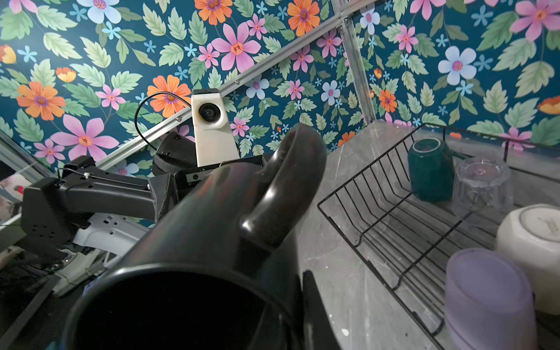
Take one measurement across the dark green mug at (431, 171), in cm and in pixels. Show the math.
Physical size ~ 12.7 cm
Edges: (428, 138), (435, 201)
Apparent size = sqrt((435 - 428)**2 + (201 - 138)**2) = 63 px
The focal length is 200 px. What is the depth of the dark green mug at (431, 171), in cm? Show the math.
Depth = focal length * physical size / apparent size = 200 * 12.7 / 63 = 40.3 cm
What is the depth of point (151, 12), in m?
0.535
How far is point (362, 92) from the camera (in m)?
0.821
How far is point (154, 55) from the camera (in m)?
0.565
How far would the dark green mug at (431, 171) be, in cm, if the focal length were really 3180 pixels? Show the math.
Depth = focal length * physical size / apparent size = 3180 * 12.7 / 63 = 641.0 cm
